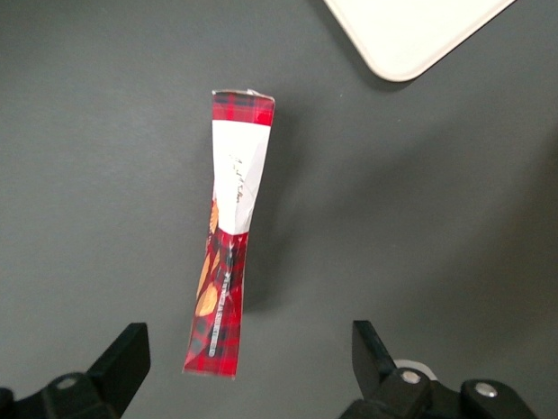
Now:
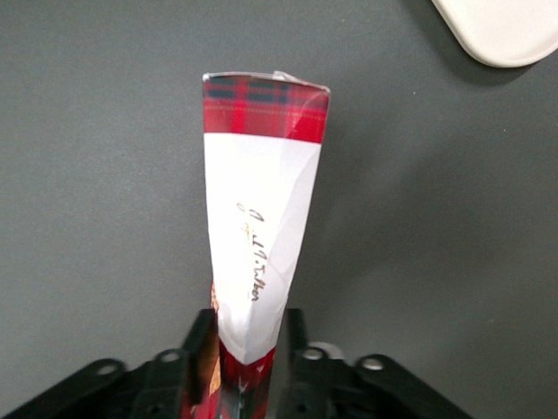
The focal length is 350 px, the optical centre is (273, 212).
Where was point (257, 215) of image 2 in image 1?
[239, 160]
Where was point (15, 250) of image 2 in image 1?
[77, 197]
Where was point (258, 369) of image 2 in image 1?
[239, 240]
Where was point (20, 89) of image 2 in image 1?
[84, 88]
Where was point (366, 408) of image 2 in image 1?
on the gripper
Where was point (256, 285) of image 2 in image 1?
[238, 194]
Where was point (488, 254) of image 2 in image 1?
[390, 201]
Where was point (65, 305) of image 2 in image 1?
[110, 234]
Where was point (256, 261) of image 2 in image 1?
[238, 183]
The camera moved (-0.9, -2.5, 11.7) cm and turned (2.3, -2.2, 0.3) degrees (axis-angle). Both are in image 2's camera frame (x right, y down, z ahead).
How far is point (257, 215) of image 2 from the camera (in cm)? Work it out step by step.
Same point in image 1: (239, 160)
Lens distortion: small
Corrected for the turn = (239, 160) rotated by (-2.3, 2.2, -0.3) degrees = (252, 175)
Disparity in y = 175 - 215 = -40 px
Pixels from centre = 175 - 212 = -37 px
Depth = (focal length * move down - pixels from centre * move ahead) / disparity = (350 * (-2.5) - (-37) * 11.7) / (-40) = (-875 - (-432.9)) / (-40) = -442.1 / (-40) = 11.1 cm
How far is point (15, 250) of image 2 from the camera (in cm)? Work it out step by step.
Same point in image 1: (77, 197)
Lens distortion: small
Corrected for the turn = (77, 197) rotated by (-2.3, 2.2, -0.3) degrees = (94, 212)
Disparity in x = 94 - 15 = 79 px
Pixels from centre = 94 - 273 = -179 px
Depth = (focal length * move right - pixels from centre * move ahead) / disparity = (350 * (-0.9) - (-179) * 11.7) / 79 = (-315 - (-2094.3)) / 79 = 1779.3 / 79 = 22.5 cm
